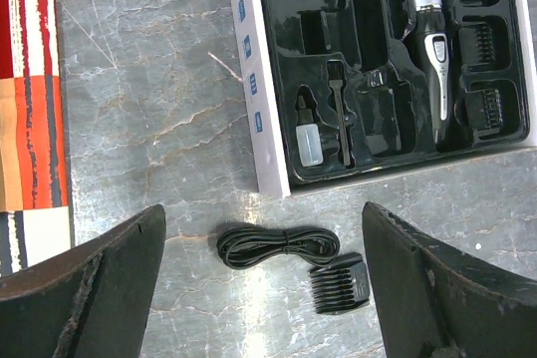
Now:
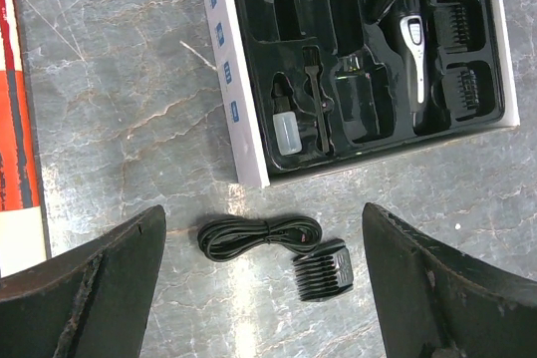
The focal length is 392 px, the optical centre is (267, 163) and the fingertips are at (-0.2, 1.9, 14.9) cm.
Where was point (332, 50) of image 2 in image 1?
[356, 65]
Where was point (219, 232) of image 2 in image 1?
[238, 240]
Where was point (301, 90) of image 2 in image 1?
[324, 103]
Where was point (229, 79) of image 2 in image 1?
[255, 90]
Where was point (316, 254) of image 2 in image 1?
[333, 267]
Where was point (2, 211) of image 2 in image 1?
[33, 209]
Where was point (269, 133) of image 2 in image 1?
[292, 144]
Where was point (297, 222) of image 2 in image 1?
[315, 234]
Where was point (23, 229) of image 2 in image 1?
[51, 227]
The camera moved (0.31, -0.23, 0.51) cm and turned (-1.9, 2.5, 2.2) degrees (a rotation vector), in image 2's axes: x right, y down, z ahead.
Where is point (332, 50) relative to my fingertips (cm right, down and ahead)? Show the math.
Match in image 1: (356, 65)
Lens distortion: small
Without the rotation = (356, 65) rotated by (1.9, -2.5, -2.2) degrees = (335, 49)
Shift in x = 335 - 332 = 3 px, too small to triangulate
Estimated depth ≈ 34.3 cm
Right of the camera = (x - centre x) × depth / focal length = (332 - 267) × 34.3 / 392 = 5.7 cm
Down from the camera = (y - centre y) × depth / focal length = (50 - 163) × 34.3 / 392 = -9.9 cm
Offset = (right, down, depth) - fingertips = (5.7, -9.9, 34.3) - (-0.2, 1.9, 14.9) = (5.9, -11.8, 19.4) cm
Between the fingers? no
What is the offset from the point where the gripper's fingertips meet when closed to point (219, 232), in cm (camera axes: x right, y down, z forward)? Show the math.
Match in image 1: (238, 240)
Lens distortion: small
Without the rotation = (238, 240) rotated by (1.9, -2.5, -2.2) degrees = (224, 228)
Shift in x = 224 - 219 = 5 px, too small to triangulate
Estimated depth ≈ 30.3 cm
Right of the camera = (x - centre x) × depth / focal length = (219 - 267) × 30.3 / 392 = -3.7 cm
Down from the camera = (y - centre y) × depth / focal length = (232 - 163) × 30.3 / 392 = 5.3 cm
Offset = (right, down, depth) - fingertips = (-3.7, 5.3, 30.3) - (-0.2, 1.9, 14.9) = (-3.5, 3.4, 15.4) cm
Between the fingers? no
